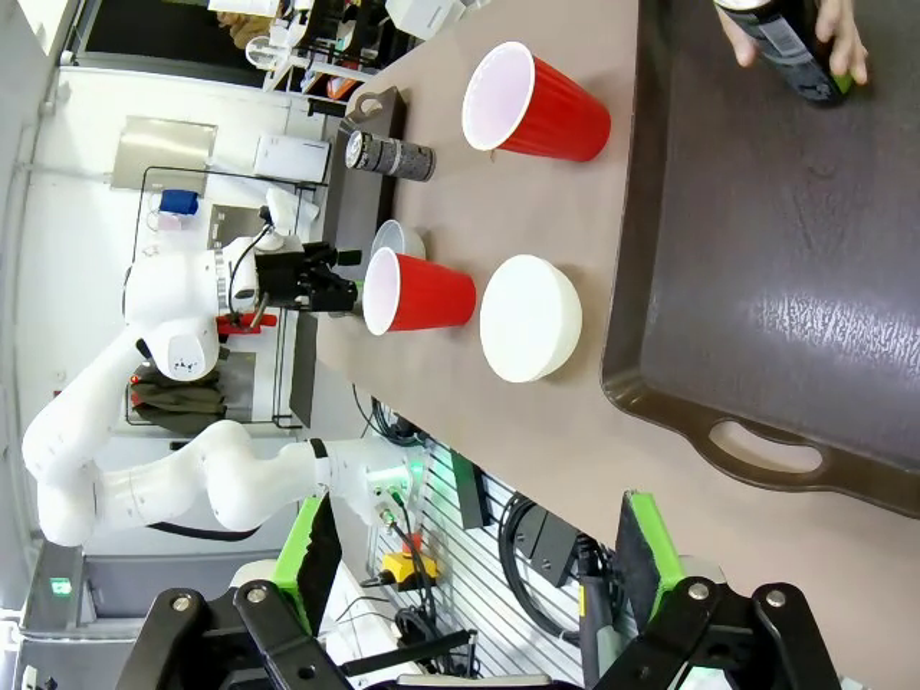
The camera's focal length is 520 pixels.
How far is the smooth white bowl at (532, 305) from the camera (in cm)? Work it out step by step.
True size ≈ 10.5 cm
Opposite edges: (531, 256), (531, 380)
Apparent size = 380 − 256 = 124 px
Distance = focal length × true size / apparent size = 520 × 10.5 / 124 = 44.0 cm
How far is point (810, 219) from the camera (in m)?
0.27
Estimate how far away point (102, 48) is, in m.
3.67
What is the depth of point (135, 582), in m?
3.81
